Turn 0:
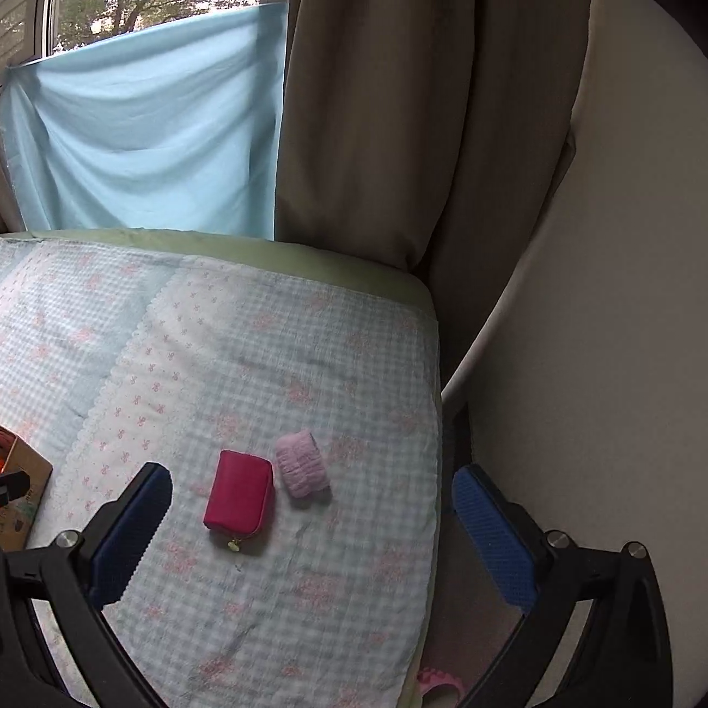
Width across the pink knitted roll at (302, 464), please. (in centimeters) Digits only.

5.6

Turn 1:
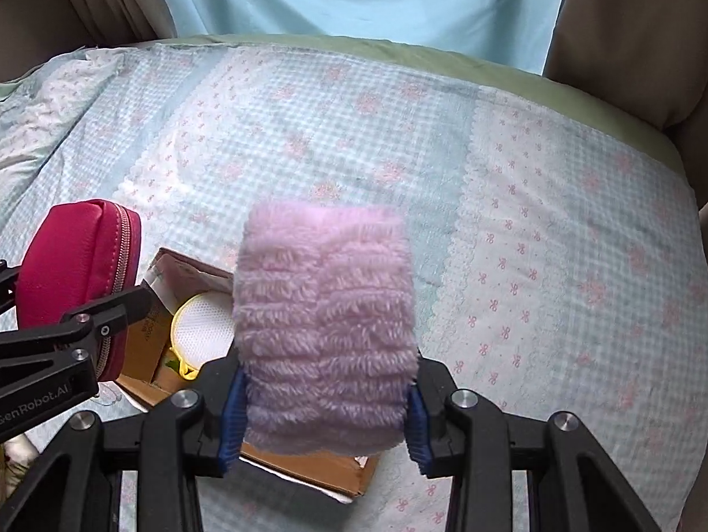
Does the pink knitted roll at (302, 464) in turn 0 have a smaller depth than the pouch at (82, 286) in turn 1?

no

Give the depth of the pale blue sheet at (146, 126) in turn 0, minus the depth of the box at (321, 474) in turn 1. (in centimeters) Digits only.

42.9

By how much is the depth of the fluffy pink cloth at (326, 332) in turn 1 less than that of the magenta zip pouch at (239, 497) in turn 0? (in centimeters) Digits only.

27.9

